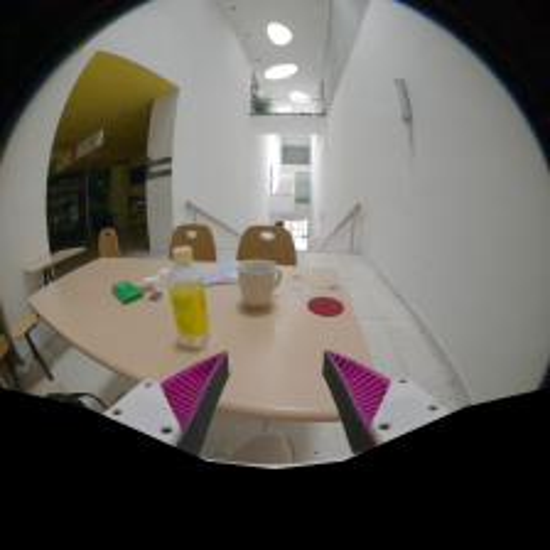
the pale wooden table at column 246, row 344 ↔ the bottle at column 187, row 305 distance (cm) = 13
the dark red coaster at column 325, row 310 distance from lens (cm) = 49
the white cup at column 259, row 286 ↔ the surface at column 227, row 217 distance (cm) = 540
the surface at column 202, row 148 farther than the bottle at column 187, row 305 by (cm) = 342
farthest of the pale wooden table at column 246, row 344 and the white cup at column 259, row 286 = white cup
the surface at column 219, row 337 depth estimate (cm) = 39
